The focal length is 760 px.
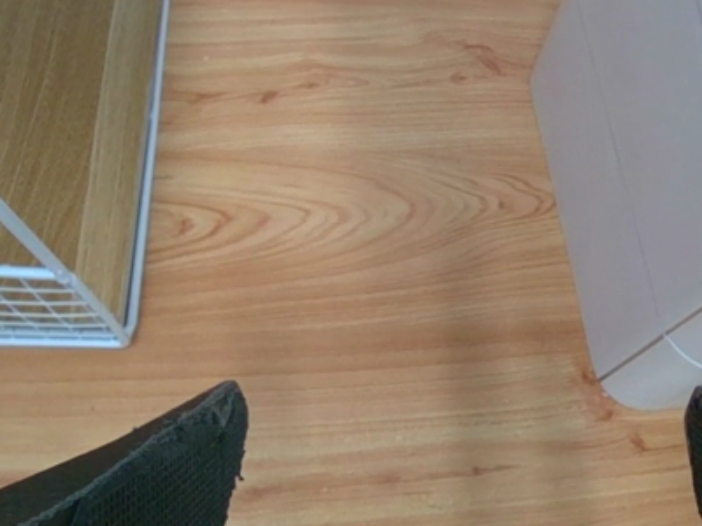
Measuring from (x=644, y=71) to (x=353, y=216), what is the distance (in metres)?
0.152

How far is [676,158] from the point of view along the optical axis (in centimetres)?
23.8

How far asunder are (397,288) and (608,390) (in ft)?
0.351

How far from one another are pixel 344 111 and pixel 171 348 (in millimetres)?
141

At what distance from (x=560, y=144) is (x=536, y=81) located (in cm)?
4.8

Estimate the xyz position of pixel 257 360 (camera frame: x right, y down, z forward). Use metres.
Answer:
(-0.039, 0.042, 0.335)

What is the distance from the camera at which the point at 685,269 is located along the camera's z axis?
23.7 cm

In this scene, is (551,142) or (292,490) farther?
(551,142)

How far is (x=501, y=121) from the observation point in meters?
0.385

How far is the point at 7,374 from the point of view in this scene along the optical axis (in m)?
0.330

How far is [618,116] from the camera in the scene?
0.930 ft

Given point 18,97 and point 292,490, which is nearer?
point 292,490

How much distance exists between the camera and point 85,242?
0.340 metres

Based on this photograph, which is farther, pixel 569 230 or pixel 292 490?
pixel 569 230

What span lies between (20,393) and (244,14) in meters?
0.210

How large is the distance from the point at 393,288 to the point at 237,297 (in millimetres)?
69

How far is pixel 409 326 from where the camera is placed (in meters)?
0.343

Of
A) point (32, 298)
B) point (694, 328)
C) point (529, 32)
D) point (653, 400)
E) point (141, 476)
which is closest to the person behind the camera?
point (141, 476)

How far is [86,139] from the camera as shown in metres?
0.359

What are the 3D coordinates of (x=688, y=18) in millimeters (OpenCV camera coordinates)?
(105, -76, 226)

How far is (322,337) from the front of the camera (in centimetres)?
34.0

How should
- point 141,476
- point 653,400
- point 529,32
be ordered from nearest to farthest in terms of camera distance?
point 141,476 → point 653,400 → point 529,32

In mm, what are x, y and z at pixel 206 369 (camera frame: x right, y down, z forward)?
(-60, 46, 333)
